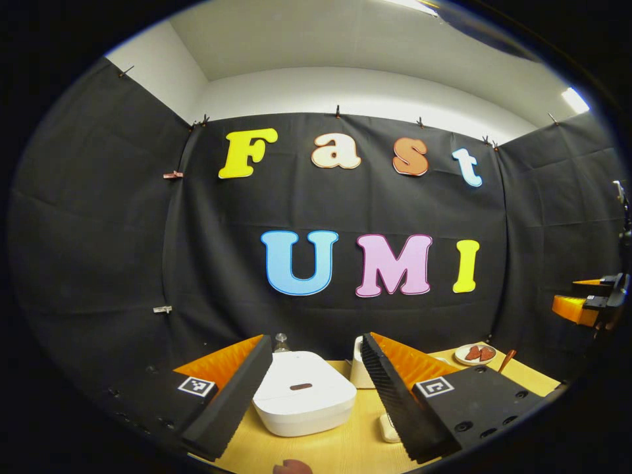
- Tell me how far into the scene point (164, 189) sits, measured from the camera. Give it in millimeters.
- I'd say 828 millimeters.
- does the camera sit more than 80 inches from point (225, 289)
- No
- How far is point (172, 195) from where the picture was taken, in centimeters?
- It's 87.9 centimeters away.
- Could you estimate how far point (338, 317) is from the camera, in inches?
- It's 33.2 inches away.
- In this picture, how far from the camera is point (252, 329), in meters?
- 0.827 meters.
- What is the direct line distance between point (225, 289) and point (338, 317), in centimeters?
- I get 51.9 centimeters.
